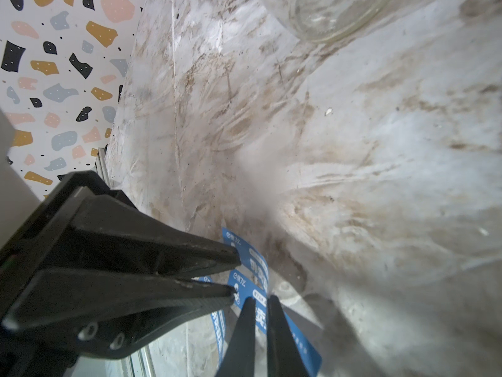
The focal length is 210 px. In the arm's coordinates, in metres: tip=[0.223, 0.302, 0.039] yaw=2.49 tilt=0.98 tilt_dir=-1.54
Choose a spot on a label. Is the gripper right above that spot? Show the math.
Label: at (259, 270)
Where the gripper would land: (293, 298)
Error right in the image ≈ -0.024 m
Error up in the image ≈ 0.010 m
Image right, in the arm's axes = (cos(yaw), sin(yaw)) = (cos(2.49), sin(2.49)) = (-0.795, 0.606)
Image up, in the arm's axes = (-sin(yaw), cos(yaw)) = (-0.606, -0.795)
Move = error right × image right + error up × image up = -0.024 × (-0.795, 0.606) + 0.010 × (-0.606, -0.795) = (0.013, -0.022) m
Target = tip + move = (0.223, 0.302) + (0.013, -0.022) = (0.236, 0.280) m
Length of the move = √(0.013² + (-0.022)²) = 0.026 m
Lined up (within 0.02 m)? 0.026 ≥ 0.02, so no
